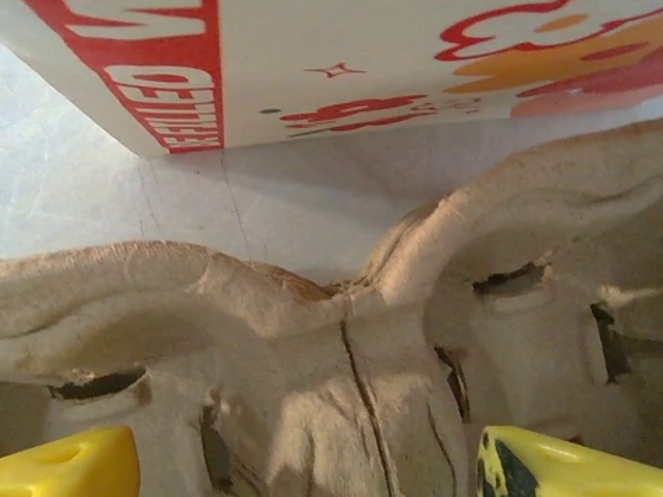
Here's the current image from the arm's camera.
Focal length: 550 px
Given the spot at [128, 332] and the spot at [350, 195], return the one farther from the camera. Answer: spot at [350, 195]
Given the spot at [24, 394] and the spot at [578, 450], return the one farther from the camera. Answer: spot at [24, 394]
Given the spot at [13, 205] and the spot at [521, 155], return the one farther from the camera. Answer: spot at [13, 205]
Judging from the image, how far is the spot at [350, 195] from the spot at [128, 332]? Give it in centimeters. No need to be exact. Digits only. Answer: 13
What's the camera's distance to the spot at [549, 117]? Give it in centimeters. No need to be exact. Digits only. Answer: 23
